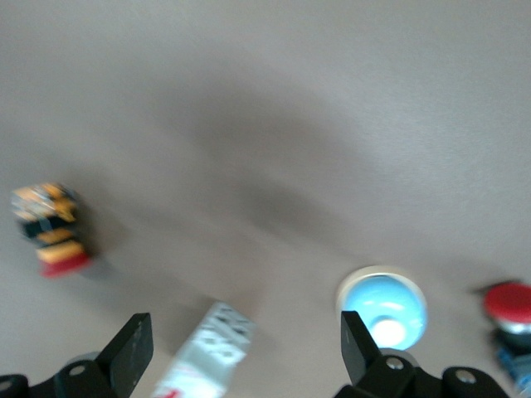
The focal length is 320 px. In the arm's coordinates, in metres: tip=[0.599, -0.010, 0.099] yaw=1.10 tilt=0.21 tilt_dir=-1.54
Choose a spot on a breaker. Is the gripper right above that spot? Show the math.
Breaker: pixel (207, 349)
Going straight down, the gripper lands at: (276, 246)
Gap right in the picture ≈ -0.048 m
Gap up in the picture ≈ -0.071 m
Picture right, in the arm's axes = (cos(yaw), sin(yaw)) = (cos(1.10), sin(1.10)) = (0.454, 0.891)
Picture up, in the arm's axes = (-sin(yaw), cos(yaw)) = (-0.891, 0.454)
Move = gap right * picture right + gap up * picture up = -0.048 * (0.454, 0.891) + (-0.071) * (-0.891, 0.454) = (0.041, -0.075) m
Goal = tip + move = (0.599, -0.010) + (0.041, -0.075) = (0.640, -0.085) m
Distance to move = sqrt(0.041^2 + (-0.075)^2) = 0.085 m
Lined up (within 0.02 m)? 0.085 >= 0.02, so no
